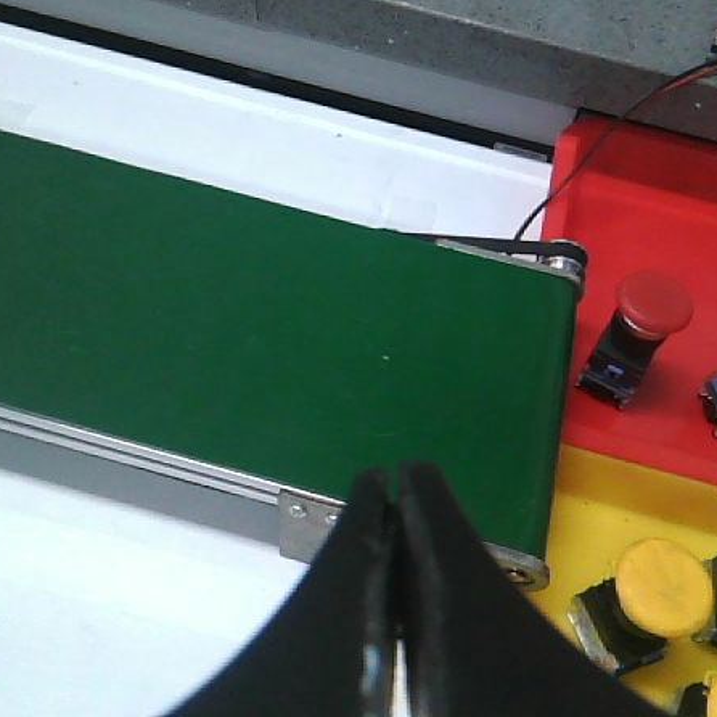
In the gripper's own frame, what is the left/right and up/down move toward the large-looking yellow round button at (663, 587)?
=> 10.1 centimeters to the right, 13.4 centimeters down
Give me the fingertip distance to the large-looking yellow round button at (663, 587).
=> 22.6 centimeters
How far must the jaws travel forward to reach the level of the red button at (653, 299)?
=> 26.9 centimeters
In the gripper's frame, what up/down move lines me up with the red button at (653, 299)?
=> 6.0 centimeters down
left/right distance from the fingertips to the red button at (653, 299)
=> 12.4 centimeters to the right
